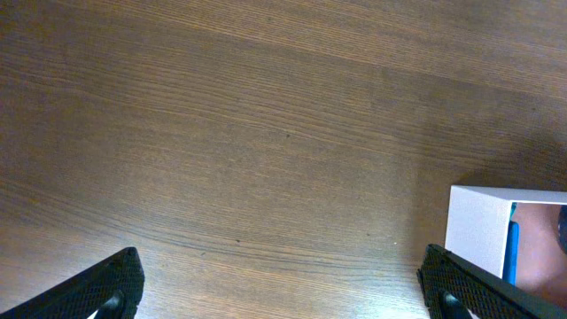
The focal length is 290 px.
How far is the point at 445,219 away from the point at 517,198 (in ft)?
0.313

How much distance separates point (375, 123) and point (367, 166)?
0.053 meters

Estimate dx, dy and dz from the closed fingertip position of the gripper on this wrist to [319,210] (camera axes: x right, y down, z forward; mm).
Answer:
(44, 29, 265)

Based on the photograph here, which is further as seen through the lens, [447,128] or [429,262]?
[447,128]

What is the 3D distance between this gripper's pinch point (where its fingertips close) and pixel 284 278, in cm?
29.4

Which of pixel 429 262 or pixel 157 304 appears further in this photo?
pixel 157 304

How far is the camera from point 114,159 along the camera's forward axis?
1.159 feet

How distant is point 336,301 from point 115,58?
0.409 m

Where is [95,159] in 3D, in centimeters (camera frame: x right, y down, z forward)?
(-23.5, -0.1, 35.3)

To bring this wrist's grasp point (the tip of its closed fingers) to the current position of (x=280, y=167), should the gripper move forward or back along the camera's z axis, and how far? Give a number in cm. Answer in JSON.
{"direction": "forward", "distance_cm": 26.1}

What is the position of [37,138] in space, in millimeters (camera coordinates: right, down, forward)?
(-305, -27, 351)

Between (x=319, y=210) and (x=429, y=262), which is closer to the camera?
(x=429, y=262)

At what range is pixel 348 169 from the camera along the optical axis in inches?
14.07

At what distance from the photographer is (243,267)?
36.3 cm

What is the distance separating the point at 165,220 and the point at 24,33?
281 millimetres

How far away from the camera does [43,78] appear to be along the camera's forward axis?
347 millimetres

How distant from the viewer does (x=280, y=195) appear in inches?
14.11

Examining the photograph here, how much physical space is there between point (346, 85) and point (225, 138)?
0.532 ft

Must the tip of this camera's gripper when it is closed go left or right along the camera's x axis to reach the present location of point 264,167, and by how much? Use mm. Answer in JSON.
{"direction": "left", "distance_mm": 24}

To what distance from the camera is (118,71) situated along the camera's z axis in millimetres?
347

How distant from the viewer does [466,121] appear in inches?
13.99

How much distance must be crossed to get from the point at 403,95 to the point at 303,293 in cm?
27.9

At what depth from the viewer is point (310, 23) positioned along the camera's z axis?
347 millimetres

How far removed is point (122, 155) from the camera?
13.90 inches

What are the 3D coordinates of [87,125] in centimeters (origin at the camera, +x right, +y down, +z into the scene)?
(-24.3, -4.3, 35.0)
